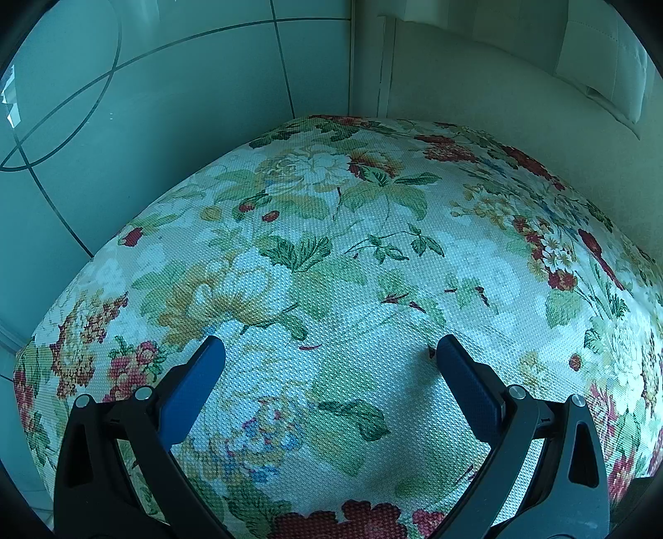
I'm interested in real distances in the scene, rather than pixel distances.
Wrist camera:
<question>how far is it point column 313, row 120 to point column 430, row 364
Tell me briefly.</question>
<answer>Just about 10.9 inches.</answer>
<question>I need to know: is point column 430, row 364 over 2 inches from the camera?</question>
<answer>Yes.</answer>
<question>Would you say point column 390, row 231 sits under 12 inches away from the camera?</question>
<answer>Yes.</answer>
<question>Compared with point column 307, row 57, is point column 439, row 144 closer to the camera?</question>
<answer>Yes.</answer>
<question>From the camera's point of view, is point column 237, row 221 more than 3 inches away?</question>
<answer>Yes.</answer>
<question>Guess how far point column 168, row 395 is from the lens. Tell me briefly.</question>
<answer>Estimated at 2.5 inches.</answer>
